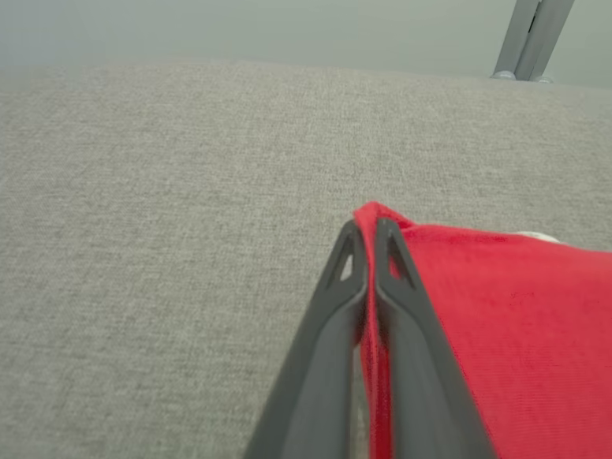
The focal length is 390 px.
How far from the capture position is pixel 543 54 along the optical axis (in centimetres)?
48.0

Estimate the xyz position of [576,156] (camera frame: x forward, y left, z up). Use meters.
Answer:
(0.179, -0.141, 0.038)

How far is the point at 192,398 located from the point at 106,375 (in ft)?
0.093

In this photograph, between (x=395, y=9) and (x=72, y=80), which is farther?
(x=395, y=9)

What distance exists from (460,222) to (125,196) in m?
0.143

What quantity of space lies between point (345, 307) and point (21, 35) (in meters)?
0.668

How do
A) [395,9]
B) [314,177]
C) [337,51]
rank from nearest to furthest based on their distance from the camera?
[314,177] → [395,9] → [337,51]

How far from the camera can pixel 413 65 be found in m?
0.512

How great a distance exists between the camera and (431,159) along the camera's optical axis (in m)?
0.180

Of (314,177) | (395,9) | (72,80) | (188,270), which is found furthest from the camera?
(395,9)

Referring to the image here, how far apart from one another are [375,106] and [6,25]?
57.7cm

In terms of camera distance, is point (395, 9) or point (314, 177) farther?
point (395, 9)

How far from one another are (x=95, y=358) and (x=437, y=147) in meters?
0.167

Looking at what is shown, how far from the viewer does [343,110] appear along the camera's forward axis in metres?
0.214

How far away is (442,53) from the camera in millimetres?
497

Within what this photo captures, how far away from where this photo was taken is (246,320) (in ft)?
0.428

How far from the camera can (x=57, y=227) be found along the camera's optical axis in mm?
163

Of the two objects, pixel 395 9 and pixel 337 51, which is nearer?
pixel 395 9

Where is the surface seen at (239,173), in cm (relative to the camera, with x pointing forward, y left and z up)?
(17.9, 2.9, 2.6)

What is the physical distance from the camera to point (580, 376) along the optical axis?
105mm

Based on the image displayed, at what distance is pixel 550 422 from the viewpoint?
9.8 centimetres

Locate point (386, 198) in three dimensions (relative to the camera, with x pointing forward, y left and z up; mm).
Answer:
(163, -36, 14)
